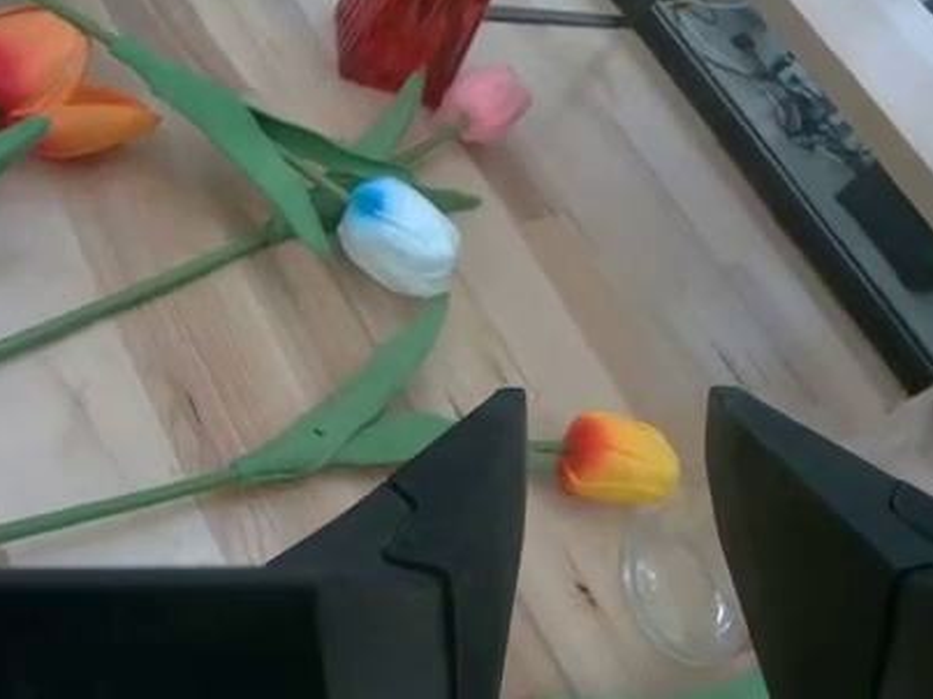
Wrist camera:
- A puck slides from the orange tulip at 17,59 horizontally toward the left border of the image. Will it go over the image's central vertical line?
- No
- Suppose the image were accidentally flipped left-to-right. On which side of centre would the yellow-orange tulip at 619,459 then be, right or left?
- Left
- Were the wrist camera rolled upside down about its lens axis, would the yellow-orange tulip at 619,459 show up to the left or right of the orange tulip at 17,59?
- Left
